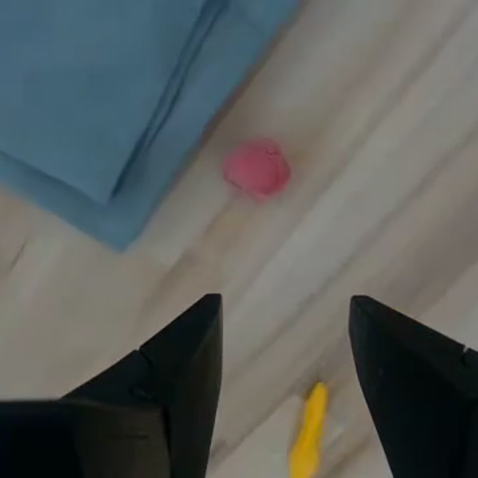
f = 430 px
- How much left-right adjustment before the fingers are lined up with the grey cloth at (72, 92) (centimetres)? Round it. Write numbers in words.
- Left by eight centimetres.
- So if I just push forward from here, do I pass within 1 centimetre of the pink fruit? Yes or no?
- No.
- From the tips of the fingers, how far forward along the approach axis is the grey cloth (centimetres)? Round it. Write numbers in words.
- Eight centimetres.
- Along the approach direction, how far must the gripper still advance to reach the pink fruit (centimetres)? Round it. Write numbers in words.
- Nine centimetres.
